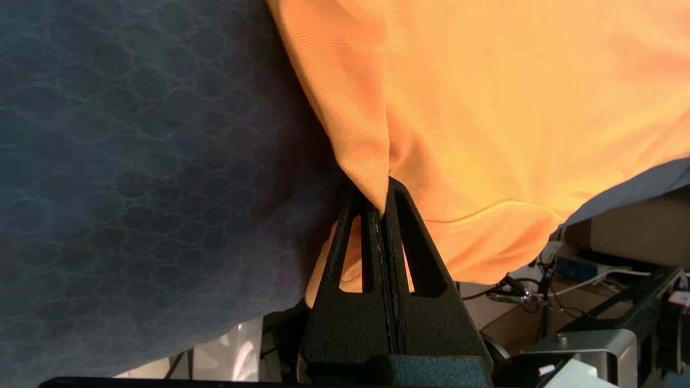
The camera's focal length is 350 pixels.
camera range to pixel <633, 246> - 1081 mm
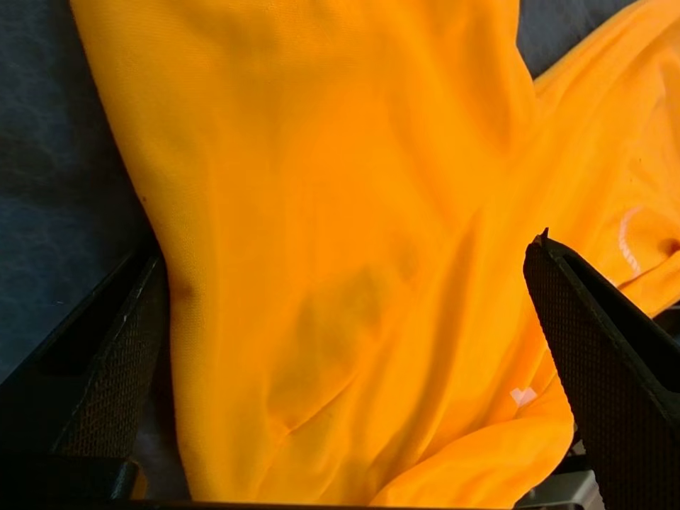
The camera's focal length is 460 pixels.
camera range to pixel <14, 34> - 87 mm
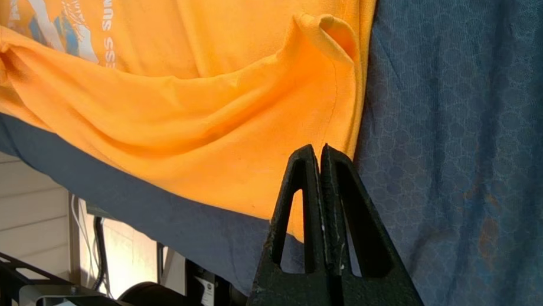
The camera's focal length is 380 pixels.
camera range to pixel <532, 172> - 156 mm
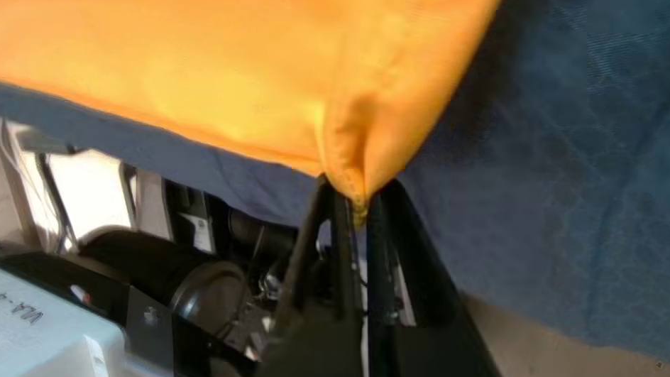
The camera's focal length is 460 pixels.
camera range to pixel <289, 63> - 126 mm
